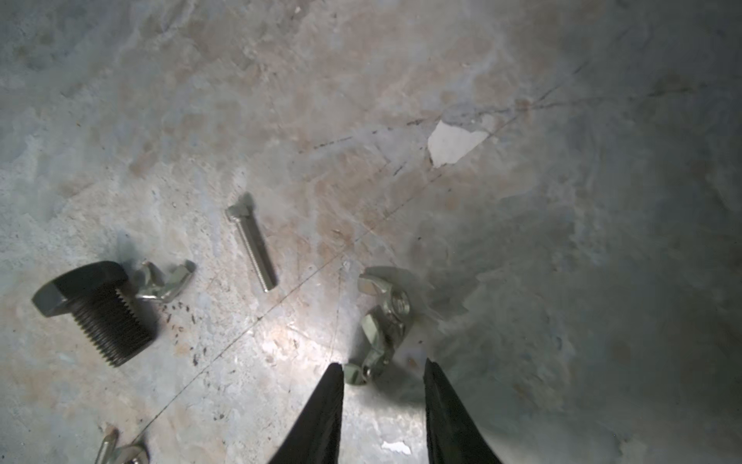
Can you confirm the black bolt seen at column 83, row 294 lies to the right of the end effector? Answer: No
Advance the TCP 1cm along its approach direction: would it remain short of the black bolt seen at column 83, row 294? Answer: Yes
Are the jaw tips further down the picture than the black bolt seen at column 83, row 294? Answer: Yes
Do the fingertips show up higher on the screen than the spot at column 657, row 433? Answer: Yes
